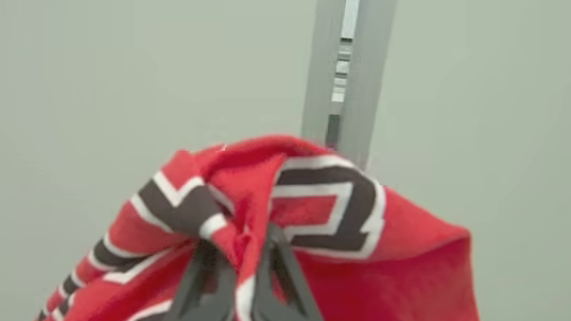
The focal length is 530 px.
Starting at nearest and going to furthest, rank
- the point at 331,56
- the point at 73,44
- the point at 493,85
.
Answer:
the point at 73,44
the point at 331,56
the point at 493,85

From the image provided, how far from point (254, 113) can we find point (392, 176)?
0.186 m

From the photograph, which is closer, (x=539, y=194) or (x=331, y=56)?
(x=331, y=56)

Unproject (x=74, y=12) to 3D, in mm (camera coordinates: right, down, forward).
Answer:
(-208, -147, 508)

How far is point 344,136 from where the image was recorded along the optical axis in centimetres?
61.5

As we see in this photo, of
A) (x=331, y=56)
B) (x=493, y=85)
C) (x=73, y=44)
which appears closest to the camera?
(x=73, y=44)

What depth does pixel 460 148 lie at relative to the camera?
0.660 m

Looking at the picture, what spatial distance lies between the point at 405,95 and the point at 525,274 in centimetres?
30.9

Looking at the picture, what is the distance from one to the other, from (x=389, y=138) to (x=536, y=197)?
226mm

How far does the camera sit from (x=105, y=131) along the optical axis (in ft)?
1.764

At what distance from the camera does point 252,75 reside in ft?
1.876

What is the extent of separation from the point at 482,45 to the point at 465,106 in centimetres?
7.0

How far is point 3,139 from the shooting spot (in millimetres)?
510

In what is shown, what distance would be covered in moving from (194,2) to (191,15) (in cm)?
1.3

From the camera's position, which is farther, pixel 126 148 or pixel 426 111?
pixel 426 111

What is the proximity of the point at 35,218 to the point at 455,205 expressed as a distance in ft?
1.631

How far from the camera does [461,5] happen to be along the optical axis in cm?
62.4

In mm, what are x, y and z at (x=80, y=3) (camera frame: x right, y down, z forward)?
(-201, -155, 509)

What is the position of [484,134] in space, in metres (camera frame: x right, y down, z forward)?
(0.238, -0.030, 0.665)

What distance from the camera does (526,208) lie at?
0.705 meters

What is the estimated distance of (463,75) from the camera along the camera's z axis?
0.642 meters

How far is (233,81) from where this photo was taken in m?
0.567
